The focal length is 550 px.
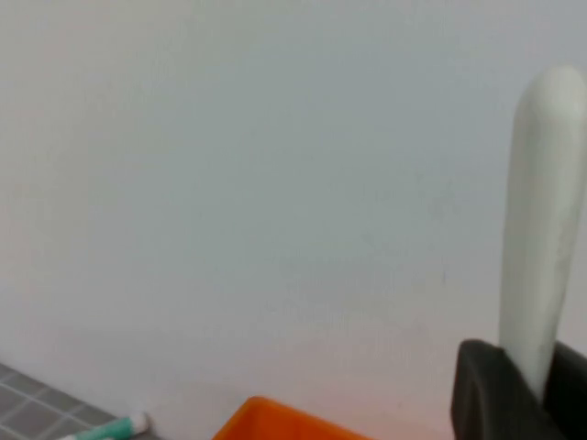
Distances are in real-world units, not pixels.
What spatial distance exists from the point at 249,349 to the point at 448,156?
208 millimetres

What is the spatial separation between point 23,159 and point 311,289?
0.275 meters

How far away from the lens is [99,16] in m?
0.393

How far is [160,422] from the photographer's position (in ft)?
1.623

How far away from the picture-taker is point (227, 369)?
43.9 centimetres

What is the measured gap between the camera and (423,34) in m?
0.300

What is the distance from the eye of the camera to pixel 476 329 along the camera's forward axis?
0.337m

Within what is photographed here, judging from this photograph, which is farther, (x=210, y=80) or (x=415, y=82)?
(x=210, y=80)

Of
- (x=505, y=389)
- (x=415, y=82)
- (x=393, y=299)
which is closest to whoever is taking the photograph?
(x=505, y=389)

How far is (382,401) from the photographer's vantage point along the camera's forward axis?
38.3 cm

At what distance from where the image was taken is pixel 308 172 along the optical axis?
1.168ft

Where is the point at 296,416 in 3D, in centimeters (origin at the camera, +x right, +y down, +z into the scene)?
(0.4, 12.8, 38.6)

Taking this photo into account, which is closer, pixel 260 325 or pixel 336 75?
pixel 336 75

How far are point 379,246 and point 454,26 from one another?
133mm

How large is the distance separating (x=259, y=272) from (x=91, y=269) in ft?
0.547

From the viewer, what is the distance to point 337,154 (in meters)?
0.345

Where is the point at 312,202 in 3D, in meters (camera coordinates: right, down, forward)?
(0.014, -0.020, 0.361)
